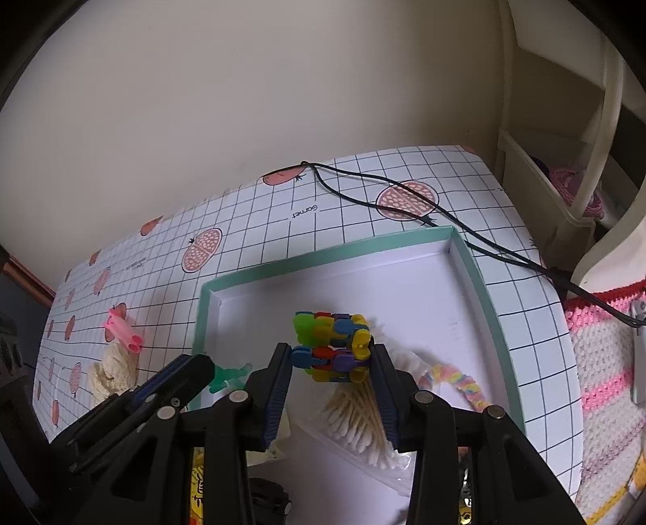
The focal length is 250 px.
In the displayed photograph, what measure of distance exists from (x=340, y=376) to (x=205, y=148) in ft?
1.25

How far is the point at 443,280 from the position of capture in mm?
194

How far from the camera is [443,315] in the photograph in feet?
0.59

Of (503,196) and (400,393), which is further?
(503,196)

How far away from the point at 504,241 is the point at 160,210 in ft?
1.82

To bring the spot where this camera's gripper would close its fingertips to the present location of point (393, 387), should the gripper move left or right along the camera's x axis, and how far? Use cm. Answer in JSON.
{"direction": "right", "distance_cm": 2.2}

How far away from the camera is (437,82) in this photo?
9.45 inches

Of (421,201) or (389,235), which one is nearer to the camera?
(389,235)

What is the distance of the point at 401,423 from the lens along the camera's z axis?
0.07 metres

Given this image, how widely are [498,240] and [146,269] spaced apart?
1.517ft

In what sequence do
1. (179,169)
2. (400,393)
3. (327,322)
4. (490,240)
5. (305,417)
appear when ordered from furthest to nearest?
(179,169)
(490,240)
(305,417)
(327,322)
(400,393)

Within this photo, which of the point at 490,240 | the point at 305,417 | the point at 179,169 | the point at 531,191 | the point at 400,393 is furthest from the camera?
the point at 179,169

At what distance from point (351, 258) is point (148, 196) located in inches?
16.85

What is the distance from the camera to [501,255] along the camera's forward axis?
7.62 inches

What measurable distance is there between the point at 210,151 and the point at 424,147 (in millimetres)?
323

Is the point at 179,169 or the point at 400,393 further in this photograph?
the point at 179,169

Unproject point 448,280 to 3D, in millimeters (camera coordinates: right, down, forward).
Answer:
(100, 3, 193)

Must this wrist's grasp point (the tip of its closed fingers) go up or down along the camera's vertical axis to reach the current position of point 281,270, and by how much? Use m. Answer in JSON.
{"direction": "up", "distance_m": 0.042}

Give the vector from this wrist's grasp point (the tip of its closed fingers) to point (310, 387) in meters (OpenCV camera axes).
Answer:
(-0.016, 0.046, 0.046)

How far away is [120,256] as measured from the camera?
1.190 ft

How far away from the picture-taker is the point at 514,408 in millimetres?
118

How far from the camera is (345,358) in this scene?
4.37 inches

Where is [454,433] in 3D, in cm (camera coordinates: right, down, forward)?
(3.6, 4.5, 5.5)

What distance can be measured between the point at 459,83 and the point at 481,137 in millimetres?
104

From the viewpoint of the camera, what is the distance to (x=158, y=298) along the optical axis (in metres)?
0.27

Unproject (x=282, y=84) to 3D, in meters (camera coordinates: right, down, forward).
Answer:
(-0.062, -0.255, 0.254)

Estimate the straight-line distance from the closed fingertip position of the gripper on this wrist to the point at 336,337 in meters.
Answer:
0.01
